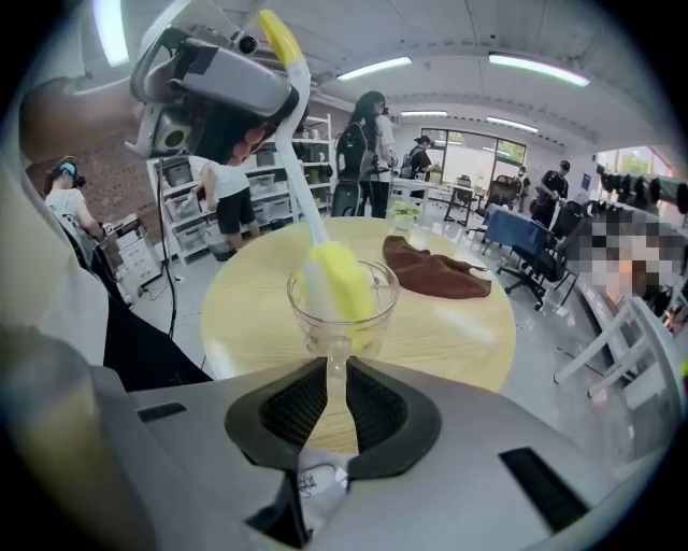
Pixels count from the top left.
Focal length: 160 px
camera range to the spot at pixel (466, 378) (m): 0.13
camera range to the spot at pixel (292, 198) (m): 2.64
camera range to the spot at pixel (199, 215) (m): 1.65
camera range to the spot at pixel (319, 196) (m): 3.16
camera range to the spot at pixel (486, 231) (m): 1.67
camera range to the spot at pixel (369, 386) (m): 0.08
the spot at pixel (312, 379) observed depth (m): 0.08
